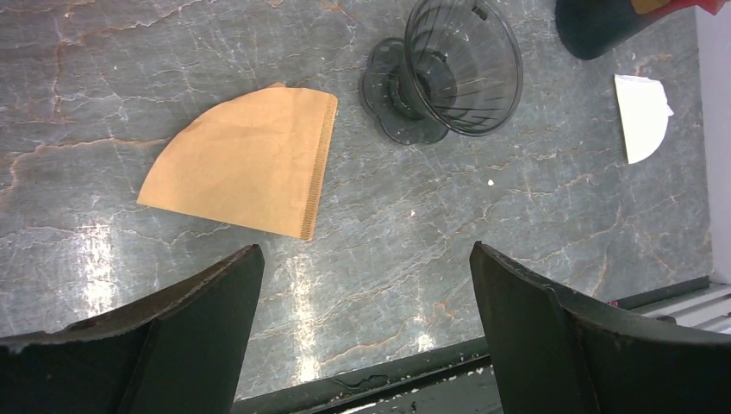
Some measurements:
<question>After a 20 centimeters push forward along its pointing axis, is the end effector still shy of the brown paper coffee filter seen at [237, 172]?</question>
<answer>No</answer>
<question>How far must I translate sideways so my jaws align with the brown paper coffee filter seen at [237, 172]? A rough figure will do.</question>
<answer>Left by 9 centimeters</answer>
